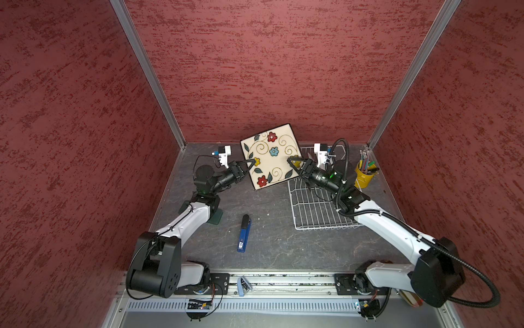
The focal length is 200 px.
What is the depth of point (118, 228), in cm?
73.6
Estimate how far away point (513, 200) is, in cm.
54.6
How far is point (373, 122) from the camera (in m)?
1.167
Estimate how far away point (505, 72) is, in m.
0.572
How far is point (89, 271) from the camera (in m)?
0.620
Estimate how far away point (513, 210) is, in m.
0.544
